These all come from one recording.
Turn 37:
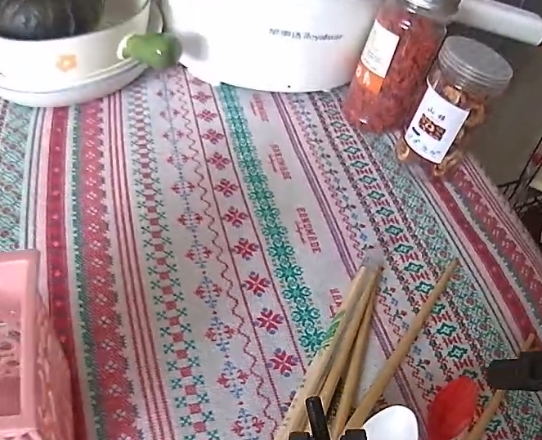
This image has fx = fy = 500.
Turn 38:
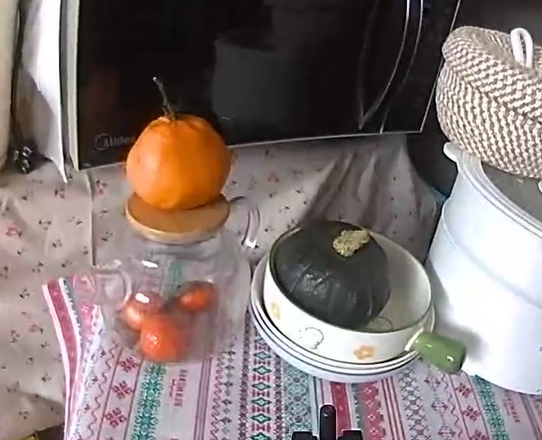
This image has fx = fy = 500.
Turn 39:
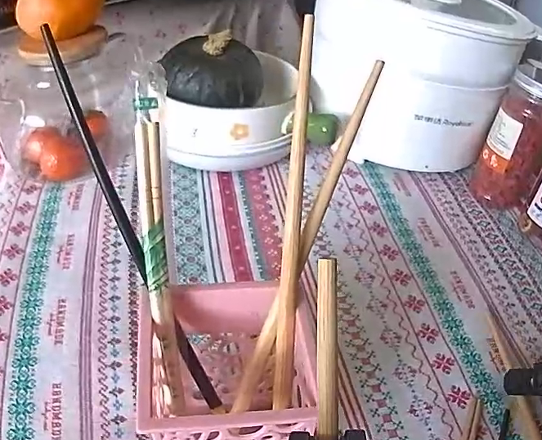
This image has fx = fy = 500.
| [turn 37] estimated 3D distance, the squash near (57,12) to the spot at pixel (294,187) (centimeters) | 24.5 |
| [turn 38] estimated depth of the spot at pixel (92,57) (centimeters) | 40.2 |
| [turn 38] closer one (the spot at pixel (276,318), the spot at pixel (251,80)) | spot at pixel (276,318) |
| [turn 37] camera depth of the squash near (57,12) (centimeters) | 35.8 |
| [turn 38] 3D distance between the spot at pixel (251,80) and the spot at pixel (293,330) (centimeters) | 26.0 |
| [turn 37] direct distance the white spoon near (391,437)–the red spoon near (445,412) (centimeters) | 4.3 |
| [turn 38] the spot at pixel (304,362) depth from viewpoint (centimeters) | 41.0 |
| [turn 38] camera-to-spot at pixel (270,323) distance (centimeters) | 42.5 |
